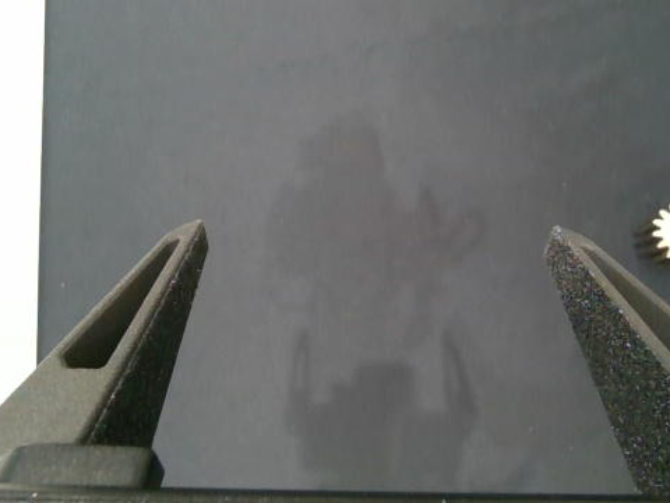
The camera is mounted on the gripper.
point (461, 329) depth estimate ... 0.324 m
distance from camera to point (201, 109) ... 0.377 m
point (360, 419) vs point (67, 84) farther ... Point (67, 84)
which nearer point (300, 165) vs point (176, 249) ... Point (176, 249)
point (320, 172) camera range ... 0.358 m
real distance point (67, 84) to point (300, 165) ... 0.221 m
